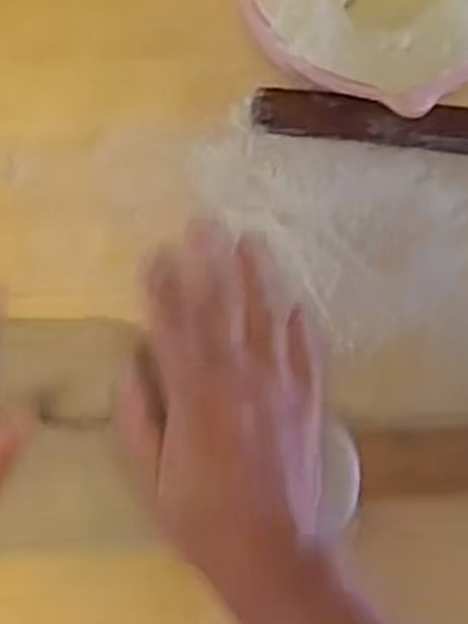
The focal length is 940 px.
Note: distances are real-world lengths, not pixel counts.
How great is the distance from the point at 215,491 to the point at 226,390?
0.045 meters

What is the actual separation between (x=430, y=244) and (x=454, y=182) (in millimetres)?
38

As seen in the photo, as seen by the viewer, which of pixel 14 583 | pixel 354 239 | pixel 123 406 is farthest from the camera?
pixel 354 239

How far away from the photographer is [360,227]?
1.761 feet

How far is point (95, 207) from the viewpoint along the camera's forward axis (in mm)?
502

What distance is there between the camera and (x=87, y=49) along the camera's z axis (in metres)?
0.501

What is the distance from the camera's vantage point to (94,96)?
50.2 centimetres

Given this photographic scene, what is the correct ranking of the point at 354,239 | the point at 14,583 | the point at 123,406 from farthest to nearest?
the point at 354,239, the point at 14,583, the point at 123,406

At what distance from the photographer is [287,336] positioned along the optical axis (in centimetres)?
48.0

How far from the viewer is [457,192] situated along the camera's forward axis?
547 millimetres

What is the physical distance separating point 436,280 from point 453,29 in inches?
5.70

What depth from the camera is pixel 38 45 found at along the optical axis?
19.41 inches

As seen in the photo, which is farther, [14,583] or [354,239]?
[354,239]

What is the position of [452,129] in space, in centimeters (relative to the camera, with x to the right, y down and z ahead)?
(12.1, -10.2, 52.5)

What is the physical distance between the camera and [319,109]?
0.509 meters

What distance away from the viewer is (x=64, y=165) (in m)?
0.498

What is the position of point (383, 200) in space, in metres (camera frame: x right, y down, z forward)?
(0.085, -0.064, 0.539)

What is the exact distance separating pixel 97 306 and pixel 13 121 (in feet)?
0.359

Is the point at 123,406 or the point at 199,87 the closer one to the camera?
the point at 123,406

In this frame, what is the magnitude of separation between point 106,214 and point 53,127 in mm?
56

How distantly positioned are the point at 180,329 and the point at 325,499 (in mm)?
106

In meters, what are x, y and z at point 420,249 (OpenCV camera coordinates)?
(0.106, -0.037, 0.545)
